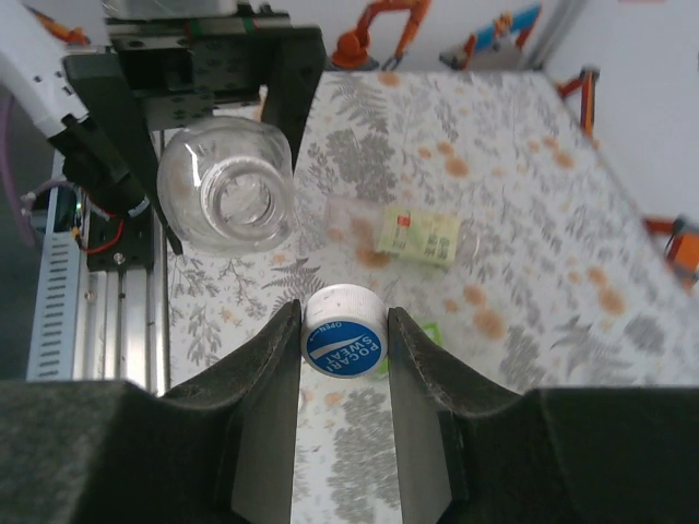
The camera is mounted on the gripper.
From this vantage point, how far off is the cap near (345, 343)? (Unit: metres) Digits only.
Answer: 0.139
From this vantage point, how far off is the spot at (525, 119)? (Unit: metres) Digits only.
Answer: 0.766
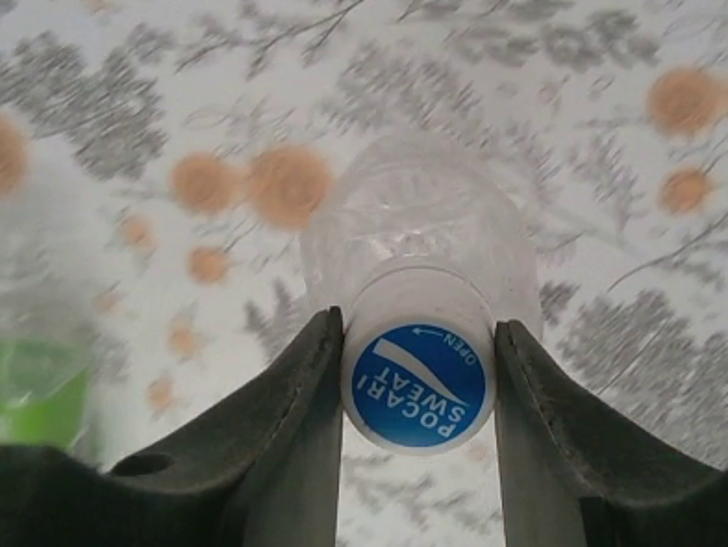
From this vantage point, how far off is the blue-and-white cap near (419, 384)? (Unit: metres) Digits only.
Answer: 0.131
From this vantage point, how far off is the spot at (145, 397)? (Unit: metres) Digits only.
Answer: 0.387
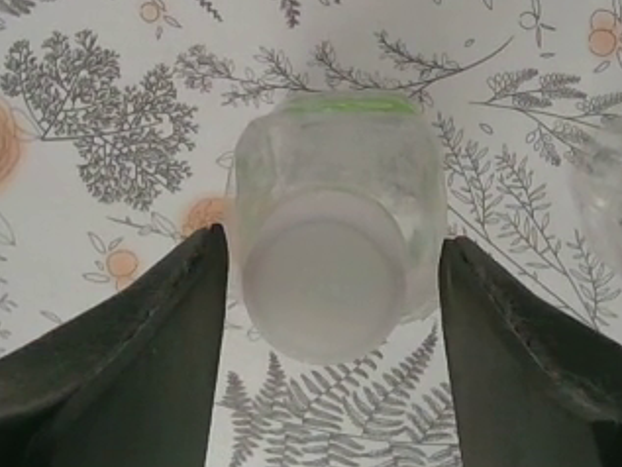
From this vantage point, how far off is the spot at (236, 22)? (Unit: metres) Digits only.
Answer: 0.294
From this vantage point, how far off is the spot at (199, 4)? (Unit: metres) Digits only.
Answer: 0.294
